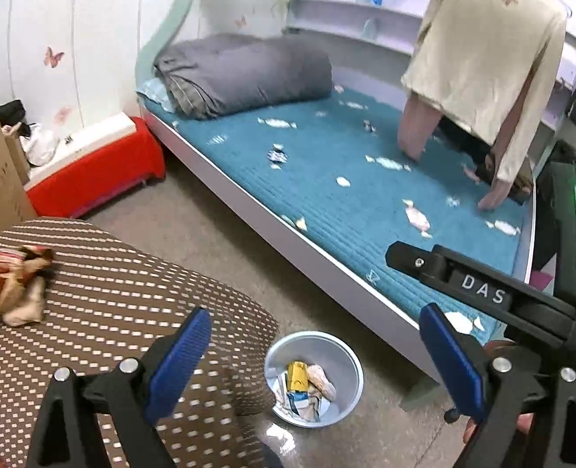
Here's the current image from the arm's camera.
Which one is more distant from the lens: the spot at [418, 226] or the spot at [221, 116]?
The spot at [221, 116]

Which one is less deep in the scene, the spot at [345, 8] or the spot at [499, 72]?
The spot at [499, 72]

What is the direct line distance between the spot at [221, 116] and the spot at [99, 235]?
1010 millimetres

distance from camera to the spot at [226, 229]?
1224 millimetres

